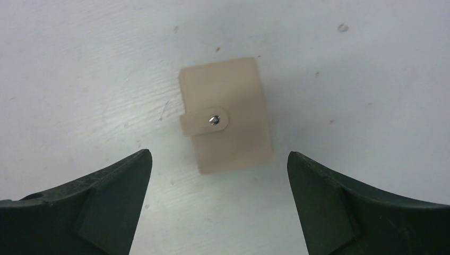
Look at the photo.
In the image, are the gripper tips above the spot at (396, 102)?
No.
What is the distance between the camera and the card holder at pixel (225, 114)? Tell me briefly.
Its depth is about 24.0 cm.
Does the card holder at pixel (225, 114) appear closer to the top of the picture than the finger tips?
Yes.
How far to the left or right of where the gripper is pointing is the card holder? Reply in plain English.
0.6 cm to the right to line up with the card holder.
